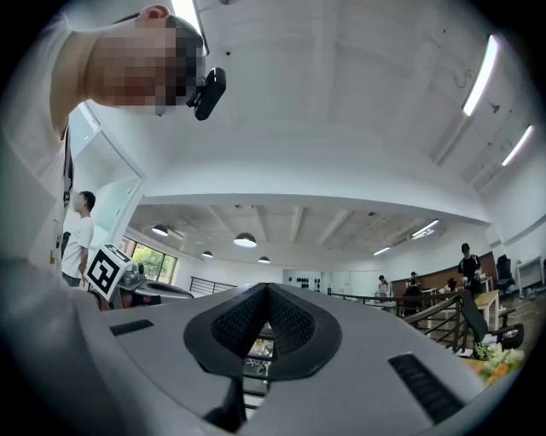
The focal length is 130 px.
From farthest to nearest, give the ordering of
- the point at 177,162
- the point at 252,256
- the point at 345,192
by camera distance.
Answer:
1. the point at 252,256
2. the point at 177,162
3. the point at 345,192

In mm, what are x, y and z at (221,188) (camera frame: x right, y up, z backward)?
(-609, 355, -1454)

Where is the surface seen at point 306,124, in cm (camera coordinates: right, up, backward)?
(61.3, 168.7, -197.8)

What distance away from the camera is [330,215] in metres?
4.64

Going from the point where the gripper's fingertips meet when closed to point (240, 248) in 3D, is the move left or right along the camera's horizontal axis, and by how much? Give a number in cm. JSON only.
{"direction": "left", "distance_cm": 188.2}

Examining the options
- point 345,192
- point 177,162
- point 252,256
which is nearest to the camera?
point 345,192

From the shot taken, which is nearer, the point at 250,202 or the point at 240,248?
the point at 250,202

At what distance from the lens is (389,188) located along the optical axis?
4.313 ft

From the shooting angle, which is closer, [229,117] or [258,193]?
[258,193]

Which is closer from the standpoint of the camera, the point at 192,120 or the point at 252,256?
the point at 192,120

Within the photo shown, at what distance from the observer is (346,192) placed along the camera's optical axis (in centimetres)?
129.7

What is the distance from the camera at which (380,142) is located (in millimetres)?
1839

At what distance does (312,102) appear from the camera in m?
1.68

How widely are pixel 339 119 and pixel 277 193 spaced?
78.82 inches

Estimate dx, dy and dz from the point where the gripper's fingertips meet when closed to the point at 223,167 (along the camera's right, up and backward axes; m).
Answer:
(-0.680, 0.764, -1.551)

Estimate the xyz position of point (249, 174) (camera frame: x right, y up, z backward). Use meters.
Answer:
(-0.286, 0.550, -1.536)

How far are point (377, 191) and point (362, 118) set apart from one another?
158.6 centimetres

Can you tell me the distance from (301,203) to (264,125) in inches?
67.43

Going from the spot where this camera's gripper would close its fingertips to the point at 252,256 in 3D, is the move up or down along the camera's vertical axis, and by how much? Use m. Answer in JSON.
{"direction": "down", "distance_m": 2.126}

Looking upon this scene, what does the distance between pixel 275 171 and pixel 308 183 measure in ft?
1.42

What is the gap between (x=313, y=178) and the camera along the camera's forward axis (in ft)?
4.67

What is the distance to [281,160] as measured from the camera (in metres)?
1.62

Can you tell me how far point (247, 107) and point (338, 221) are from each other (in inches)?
180.67

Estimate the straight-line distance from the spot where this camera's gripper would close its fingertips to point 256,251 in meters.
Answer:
7.42

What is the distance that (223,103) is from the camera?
1.75 meters

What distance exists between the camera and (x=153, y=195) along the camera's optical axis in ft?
5.09

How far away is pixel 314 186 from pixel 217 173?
49.62 inches
